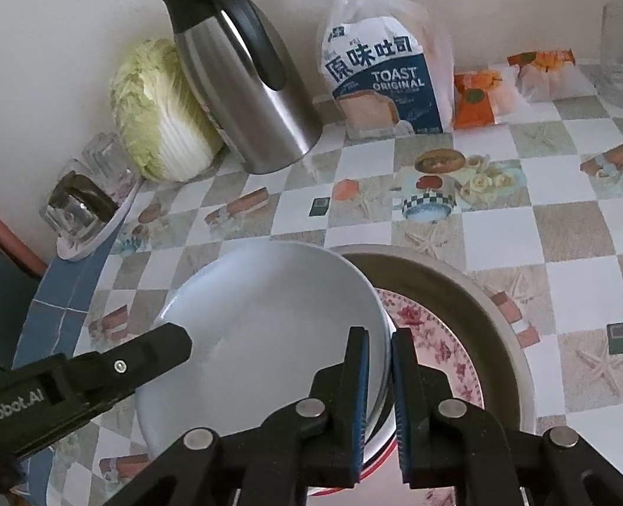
The spot at (516,218) has a depth from the camera of 0.28 metres.
The distance between the camera and the spot at (404,228) comes out to 0.33 metres.
Seen from the camera, the spot at (484,122) lies at a depth of 0.34 metres.
The depth at the spot at (500,82) is 0.33 metres.
Measured from the camera, the spot at (332,53) is 0.33 metres away.
In the comparison between the spot at (87,241) and the spot at (409,397), the closer to the camera is the spot at (409,397).
